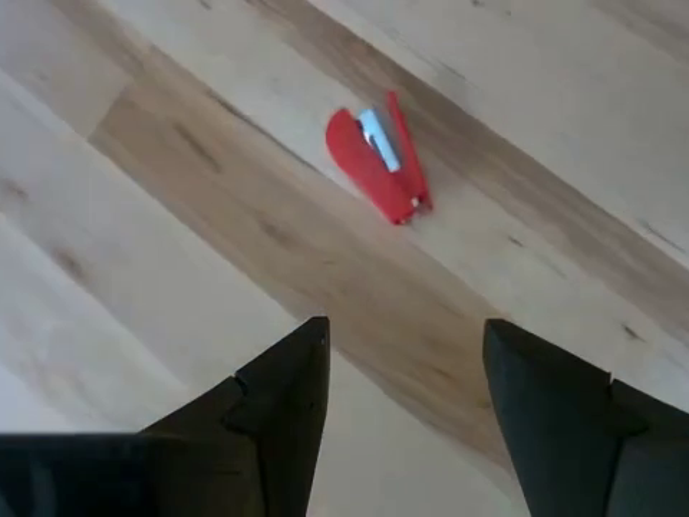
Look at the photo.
Estimate the camera's range to the small red stapler at [378, 157]. [cm] Return JSON.
Answer: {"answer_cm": 13.8}
how far away is the spot at pixel [566, 185] from the camera in this shot
[cm] Return JSON.
Answer: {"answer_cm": 13.9}
How much depth separates the spot at pixel [603, 185] from the spot at pixel [263, 335], in cm? Return JSON.
Answer: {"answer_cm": 2.4}
How long would a straight line from the small red stapler at [378, 157] to the spot at pixel [263, 335] be, in cm? Return JSON.
Answer: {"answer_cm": 7.1}
Quick one: depth of the spot at pixel [188, 366], in cm? Return JSON.
Answer: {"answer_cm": 16.6}
